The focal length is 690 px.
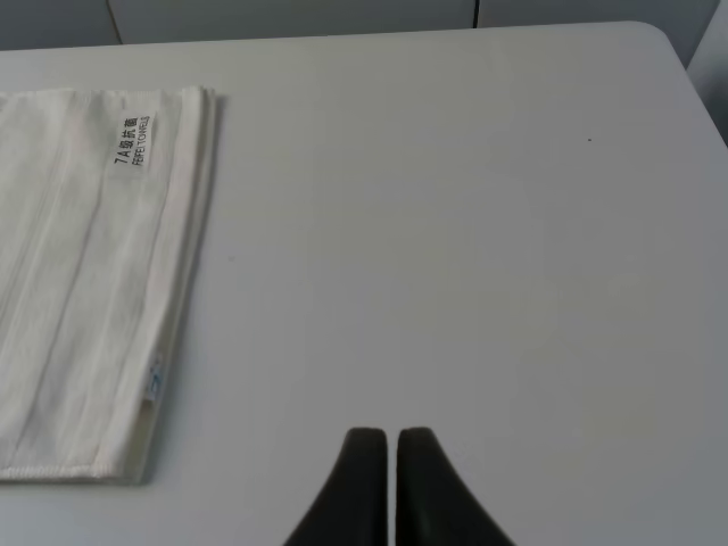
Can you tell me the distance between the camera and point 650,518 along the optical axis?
35.5 cm

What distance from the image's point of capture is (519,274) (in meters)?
0.449

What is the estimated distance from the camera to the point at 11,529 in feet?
1.166

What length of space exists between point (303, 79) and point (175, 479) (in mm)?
343

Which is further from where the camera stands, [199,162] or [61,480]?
[199,162]

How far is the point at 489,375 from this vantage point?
1.330 ft

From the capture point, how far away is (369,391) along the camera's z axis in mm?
400

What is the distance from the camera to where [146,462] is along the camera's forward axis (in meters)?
0.375

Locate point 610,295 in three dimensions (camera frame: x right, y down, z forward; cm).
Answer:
(15.4, 1.2, 44.0)

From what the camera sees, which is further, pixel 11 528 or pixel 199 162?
pixel 199 162

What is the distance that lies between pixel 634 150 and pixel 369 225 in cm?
21.0

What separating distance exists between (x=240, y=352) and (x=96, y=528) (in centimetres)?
12.0

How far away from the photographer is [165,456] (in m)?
0.378

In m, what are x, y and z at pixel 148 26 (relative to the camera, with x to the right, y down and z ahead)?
(-0.210, -0.240, 0.673)

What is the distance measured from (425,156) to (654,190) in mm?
163

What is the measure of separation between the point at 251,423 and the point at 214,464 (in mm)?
29

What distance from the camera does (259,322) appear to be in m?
0.428

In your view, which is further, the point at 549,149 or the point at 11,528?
the point at 549,149

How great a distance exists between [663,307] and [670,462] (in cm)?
10.3

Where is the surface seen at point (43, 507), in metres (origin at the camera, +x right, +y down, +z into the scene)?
(-0.167, 0.120, 0.362)

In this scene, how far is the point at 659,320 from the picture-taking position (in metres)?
0.429
